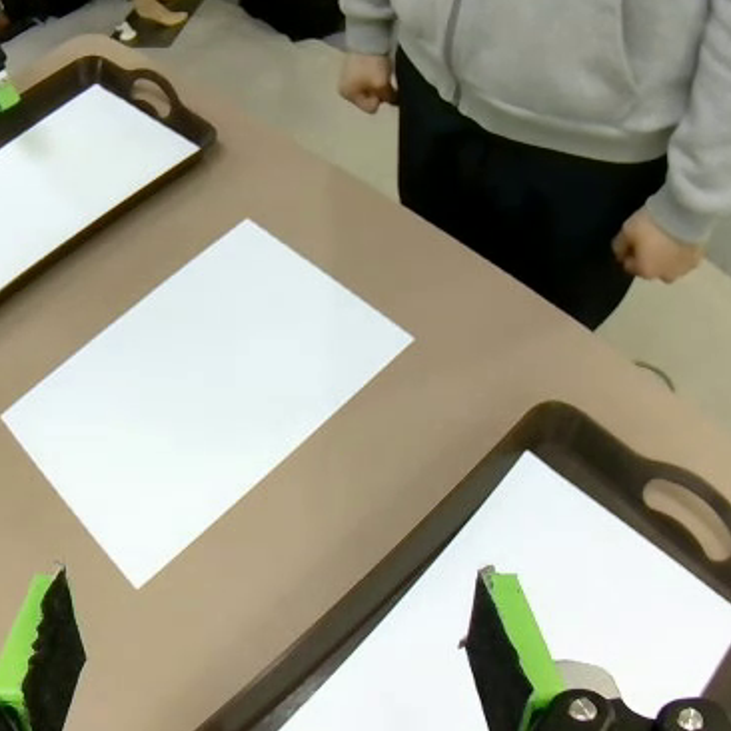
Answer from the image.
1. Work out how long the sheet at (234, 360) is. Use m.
0.293 meters
